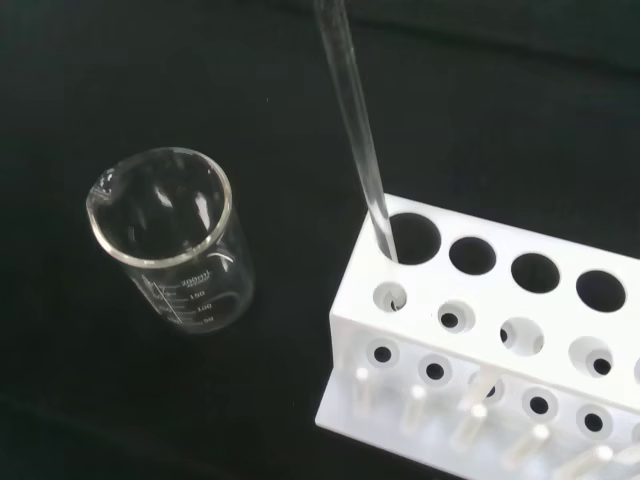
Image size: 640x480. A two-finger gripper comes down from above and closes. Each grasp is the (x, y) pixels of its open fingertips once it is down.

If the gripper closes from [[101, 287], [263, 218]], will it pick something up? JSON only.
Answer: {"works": true}

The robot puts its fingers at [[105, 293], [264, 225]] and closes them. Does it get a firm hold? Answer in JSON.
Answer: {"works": true}

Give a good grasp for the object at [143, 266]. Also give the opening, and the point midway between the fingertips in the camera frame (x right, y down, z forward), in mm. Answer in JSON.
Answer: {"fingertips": [[92, 271], [253, 197]], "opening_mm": 90, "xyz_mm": [-77, -4, 320]}

